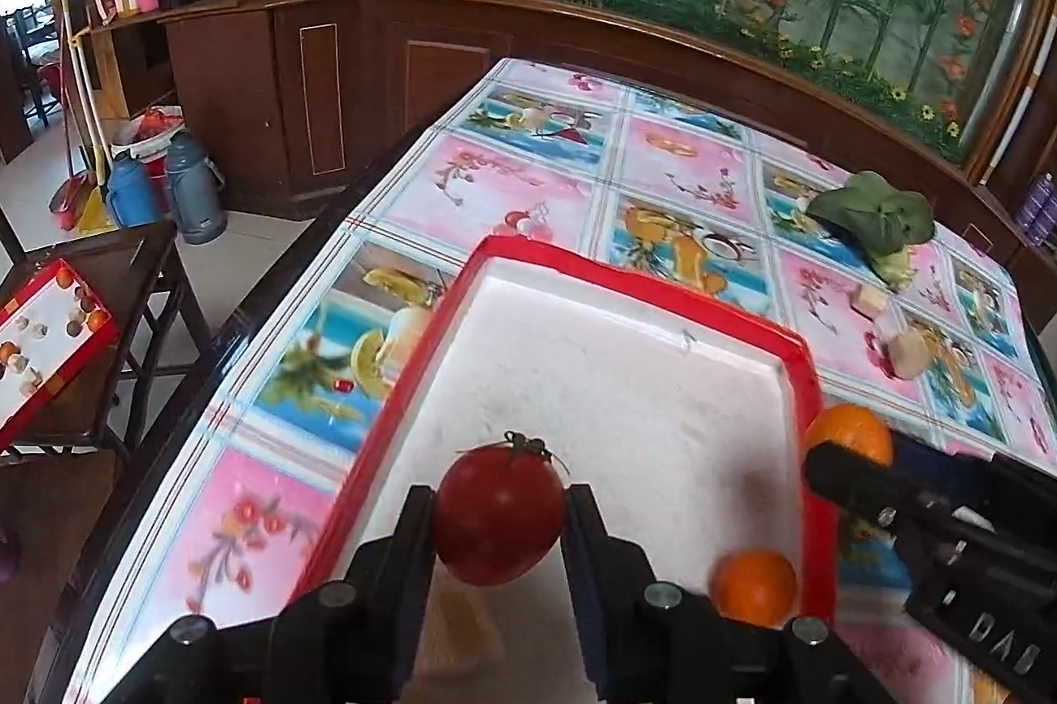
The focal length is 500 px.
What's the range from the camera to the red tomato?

0.099 m.

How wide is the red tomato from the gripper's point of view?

0.028 m.

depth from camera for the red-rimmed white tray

0.254 m.

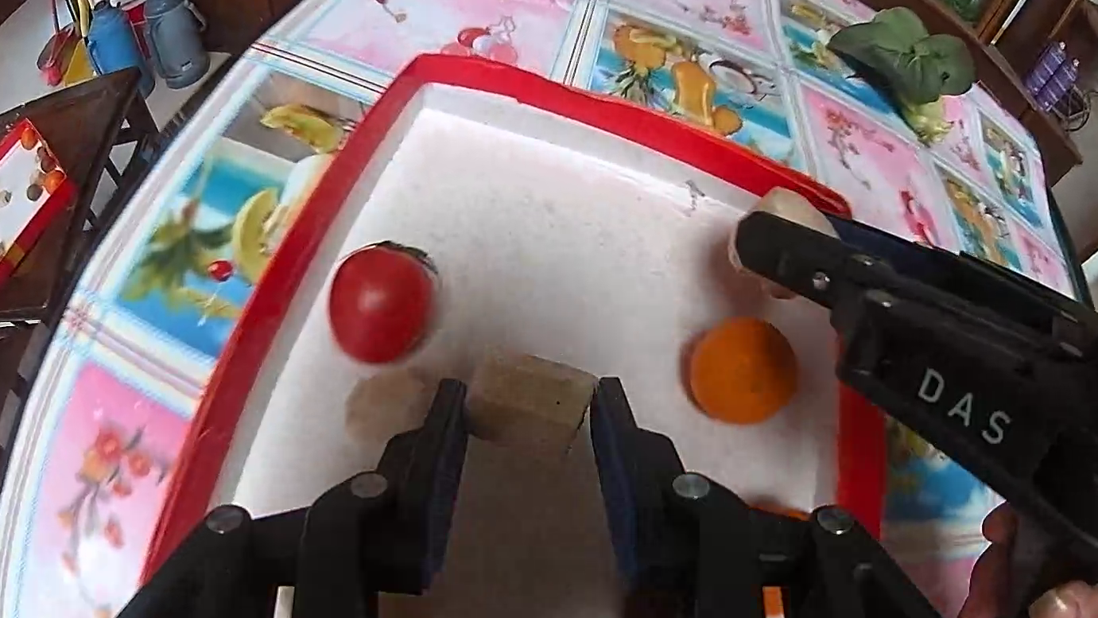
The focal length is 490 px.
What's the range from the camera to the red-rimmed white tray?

0.179 m.

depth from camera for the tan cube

0.106 m.

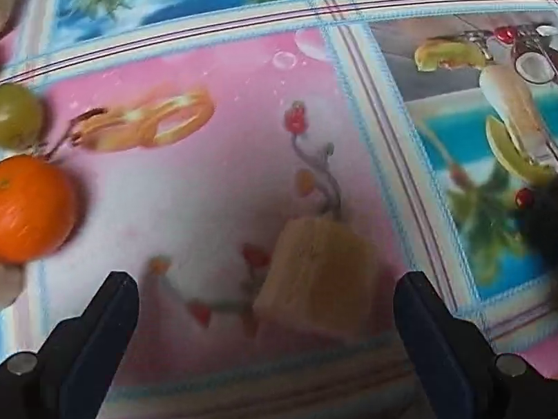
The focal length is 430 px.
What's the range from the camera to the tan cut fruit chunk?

0.128 m.

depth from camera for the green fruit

0.136 m.

